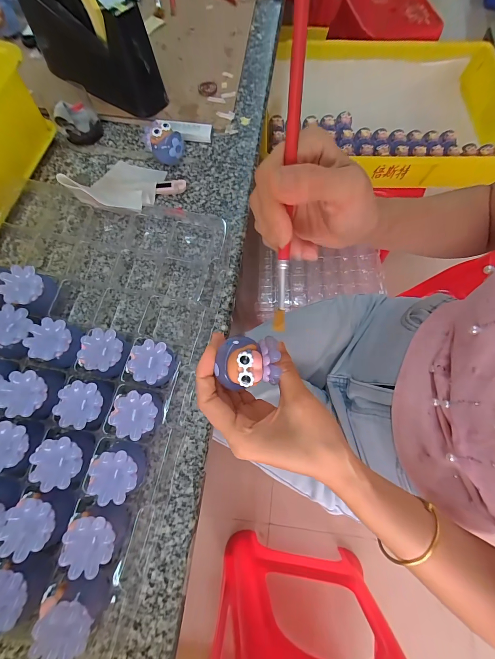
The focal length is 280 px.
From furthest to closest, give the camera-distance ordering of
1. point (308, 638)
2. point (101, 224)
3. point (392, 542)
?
point (308, 638) → point (101, 224) → point (392, 542)

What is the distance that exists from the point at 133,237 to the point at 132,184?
0.239 feet

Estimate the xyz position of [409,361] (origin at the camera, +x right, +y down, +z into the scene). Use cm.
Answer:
(18.5, 3.7, 31.9)

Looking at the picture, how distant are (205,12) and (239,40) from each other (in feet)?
0.338

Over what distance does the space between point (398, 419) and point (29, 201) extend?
518 mm

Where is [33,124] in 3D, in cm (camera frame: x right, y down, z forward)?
(-27.8, -26.7, 36.3)

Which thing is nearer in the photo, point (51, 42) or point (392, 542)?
point (392, 542)

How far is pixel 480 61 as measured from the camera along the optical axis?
0.733m

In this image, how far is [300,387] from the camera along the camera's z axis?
209 mm

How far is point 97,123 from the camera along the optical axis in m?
0.395

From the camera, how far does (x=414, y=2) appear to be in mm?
893

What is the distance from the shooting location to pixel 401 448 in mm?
305

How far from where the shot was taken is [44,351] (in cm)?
25.0

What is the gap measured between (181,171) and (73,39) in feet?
0.707

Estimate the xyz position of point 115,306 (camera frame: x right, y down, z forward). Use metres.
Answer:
(-0.149, -0.026, 0.314)

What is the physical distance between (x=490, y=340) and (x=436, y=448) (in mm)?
124

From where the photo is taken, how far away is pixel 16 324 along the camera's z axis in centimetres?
26.0

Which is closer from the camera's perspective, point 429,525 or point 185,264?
point 429,525

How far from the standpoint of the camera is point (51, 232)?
34.3cm

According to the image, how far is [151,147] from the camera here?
370mm

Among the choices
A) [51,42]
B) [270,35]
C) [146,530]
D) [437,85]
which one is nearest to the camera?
[146,530]

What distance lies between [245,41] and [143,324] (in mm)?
528

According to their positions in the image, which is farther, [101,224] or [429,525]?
[101,224]
